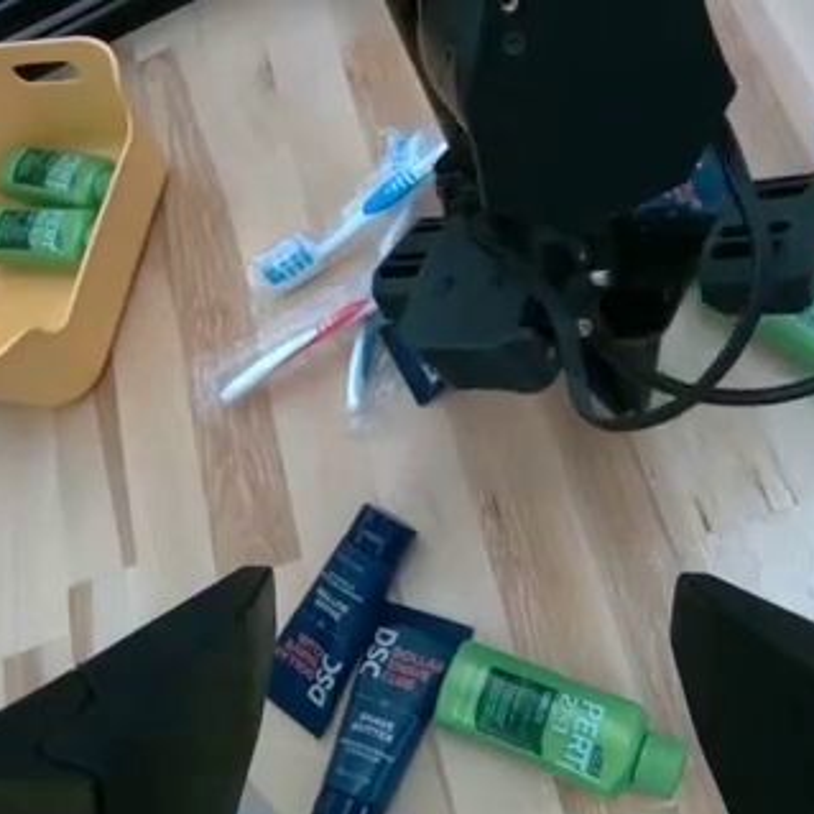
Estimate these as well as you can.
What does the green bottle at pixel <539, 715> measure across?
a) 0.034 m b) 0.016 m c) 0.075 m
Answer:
a
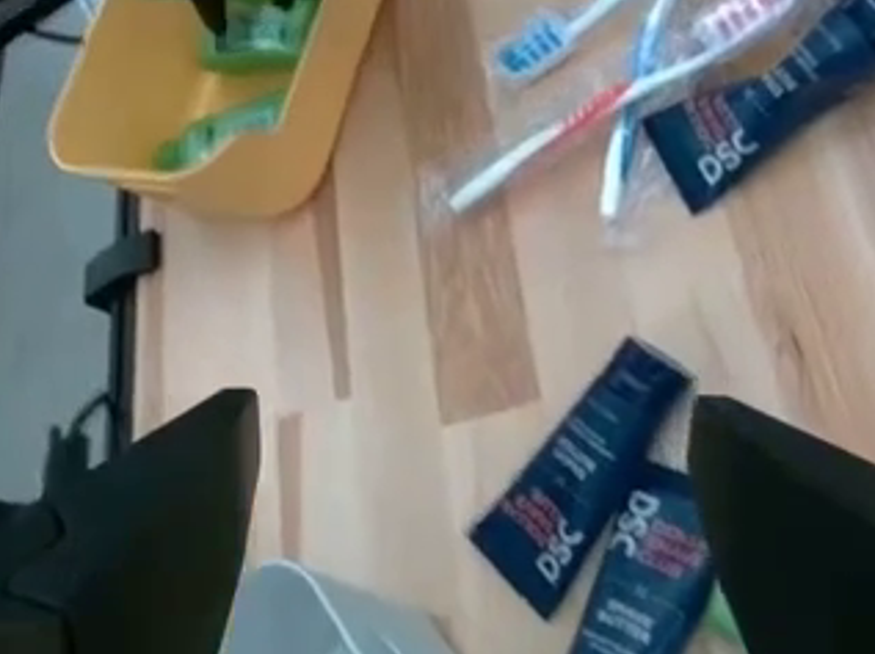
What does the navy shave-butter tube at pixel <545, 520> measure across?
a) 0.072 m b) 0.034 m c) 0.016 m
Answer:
b
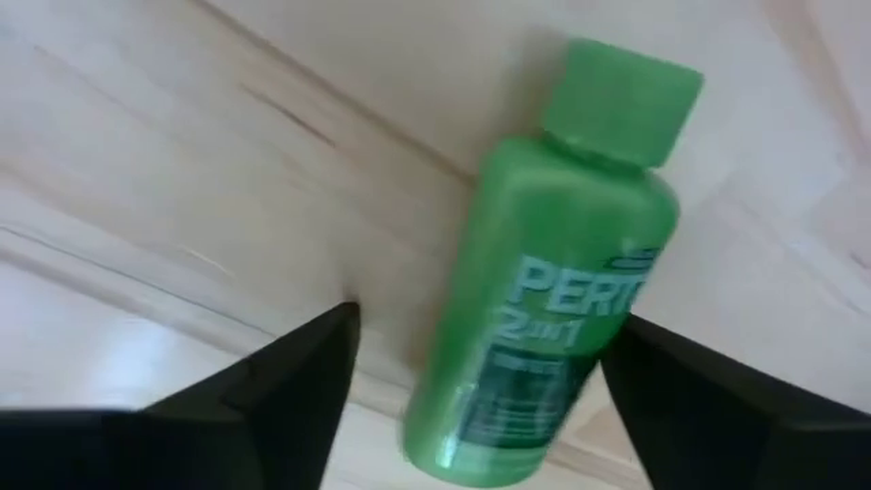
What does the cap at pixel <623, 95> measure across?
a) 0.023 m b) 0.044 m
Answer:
a
